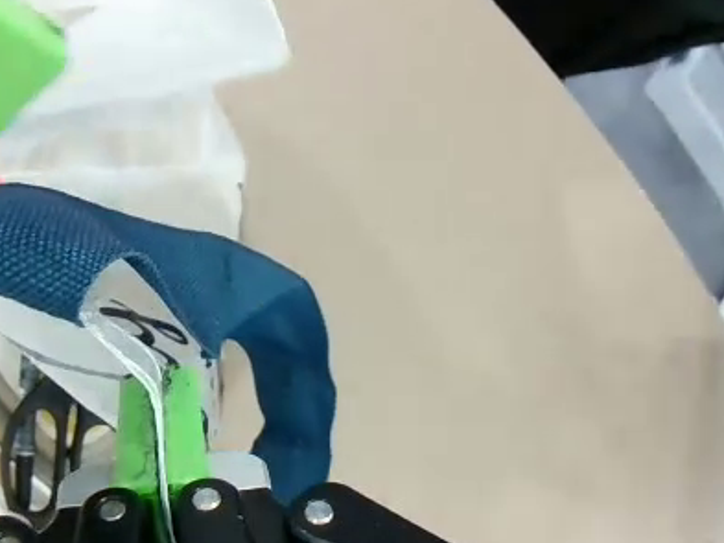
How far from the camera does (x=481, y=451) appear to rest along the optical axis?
1.325 ft

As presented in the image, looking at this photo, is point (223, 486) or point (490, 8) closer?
point (223, 486)

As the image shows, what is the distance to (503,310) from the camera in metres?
0.402

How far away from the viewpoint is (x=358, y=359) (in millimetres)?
381

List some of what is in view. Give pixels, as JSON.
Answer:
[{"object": "navy handle", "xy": [201, 297]}]

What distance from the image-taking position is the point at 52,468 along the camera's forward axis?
280 mm

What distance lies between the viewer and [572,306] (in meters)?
0.413

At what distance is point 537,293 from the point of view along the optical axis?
406mm

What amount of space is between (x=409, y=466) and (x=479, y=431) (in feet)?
0.160

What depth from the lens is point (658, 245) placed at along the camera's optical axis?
0.428m

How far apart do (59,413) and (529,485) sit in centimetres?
29.3

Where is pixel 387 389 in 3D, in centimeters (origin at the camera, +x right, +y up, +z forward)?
(1.5, -6.9, 38.7)

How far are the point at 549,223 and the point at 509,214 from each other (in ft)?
0.095

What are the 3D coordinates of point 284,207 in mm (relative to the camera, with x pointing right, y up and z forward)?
(-42, 36, 366)

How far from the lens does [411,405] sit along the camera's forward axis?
1.281ft

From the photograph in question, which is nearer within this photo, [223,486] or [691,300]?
[223,486]

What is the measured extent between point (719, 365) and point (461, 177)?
24.8 cm
